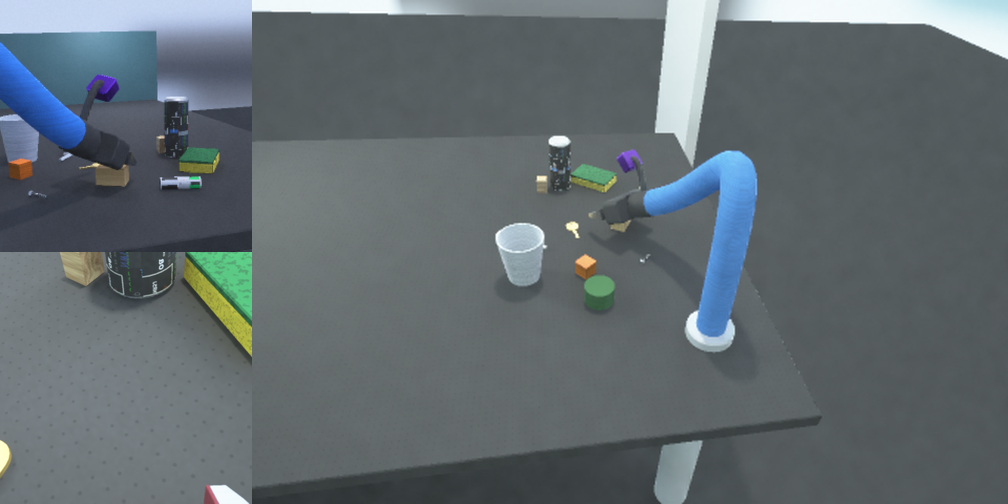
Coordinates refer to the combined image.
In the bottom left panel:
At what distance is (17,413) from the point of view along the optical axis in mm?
200

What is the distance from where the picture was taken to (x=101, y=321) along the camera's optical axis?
0.807 feet

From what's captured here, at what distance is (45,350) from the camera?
23.2 centimetres

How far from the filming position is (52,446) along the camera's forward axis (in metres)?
0.184

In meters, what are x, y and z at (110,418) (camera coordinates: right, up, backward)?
(-0.009, -0.024, -0.193)

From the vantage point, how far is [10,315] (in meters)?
0.260

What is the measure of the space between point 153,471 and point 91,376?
74 mm

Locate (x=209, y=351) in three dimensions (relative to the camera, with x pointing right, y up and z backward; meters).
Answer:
(0.053, 0.017, -0.219)

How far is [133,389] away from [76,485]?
0.068 metres

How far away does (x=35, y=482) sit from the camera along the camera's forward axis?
17.2cm

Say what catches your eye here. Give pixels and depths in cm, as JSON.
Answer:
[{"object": "block", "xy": [82, 265], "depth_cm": 25.9}]

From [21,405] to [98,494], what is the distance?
0.077m

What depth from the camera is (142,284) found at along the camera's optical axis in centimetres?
24.2

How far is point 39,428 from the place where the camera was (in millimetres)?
192
